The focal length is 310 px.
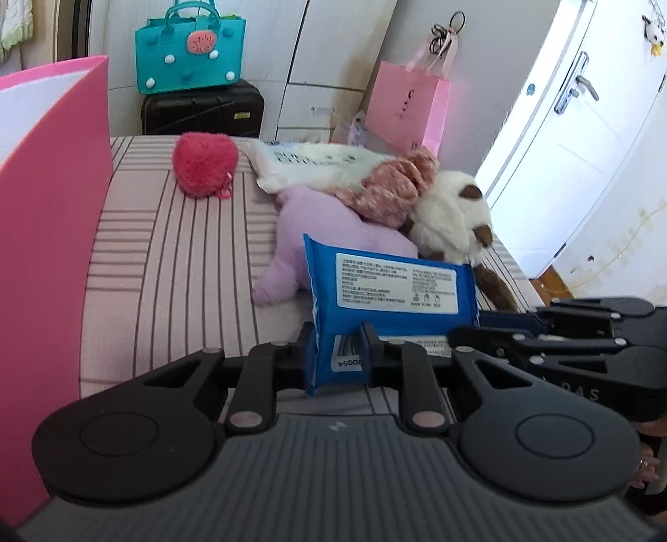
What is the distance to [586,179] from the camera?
3.023 feet

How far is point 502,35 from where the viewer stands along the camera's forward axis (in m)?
0.570

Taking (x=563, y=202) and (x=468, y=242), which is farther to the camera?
(x=563, y=202)

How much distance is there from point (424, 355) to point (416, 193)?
0.467ft

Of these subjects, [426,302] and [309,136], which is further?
[309,136]

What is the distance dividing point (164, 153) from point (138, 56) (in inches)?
22.77

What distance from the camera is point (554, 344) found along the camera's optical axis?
123 millimetres

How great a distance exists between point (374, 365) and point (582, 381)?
95 millimetres

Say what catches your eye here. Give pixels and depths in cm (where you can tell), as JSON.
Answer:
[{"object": "pink paper bag", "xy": [407, 108], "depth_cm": 85.3}, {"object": "teal bag", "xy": [190, 50], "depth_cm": 58.6}, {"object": "black suitcase", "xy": [204, 108], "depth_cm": 70.4}, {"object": "purple plush", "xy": [317, 234]}, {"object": "white pack", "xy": [309, 162], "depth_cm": 26.7}, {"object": "red fluffy heart", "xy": [204, 164], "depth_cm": 22.0}]

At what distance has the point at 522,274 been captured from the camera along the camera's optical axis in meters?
0.300

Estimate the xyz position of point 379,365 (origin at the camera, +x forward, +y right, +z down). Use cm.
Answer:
(10.2, 1.5, 3.7)

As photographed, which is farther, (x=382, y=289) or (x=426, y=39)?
(x=426, y=39)

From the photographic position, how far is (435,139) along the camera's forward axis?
0.826m

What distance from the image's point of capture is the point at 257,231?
0.742 ft

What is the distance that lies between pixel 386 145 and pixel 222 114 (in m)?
0.551

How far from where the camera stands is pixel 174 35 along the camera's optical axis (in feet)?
1.776

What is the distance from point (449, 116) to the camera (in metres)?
0.795

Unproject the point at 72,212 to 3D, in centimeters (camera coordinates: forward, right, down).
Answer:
(12.9, -15.0, -2.6)
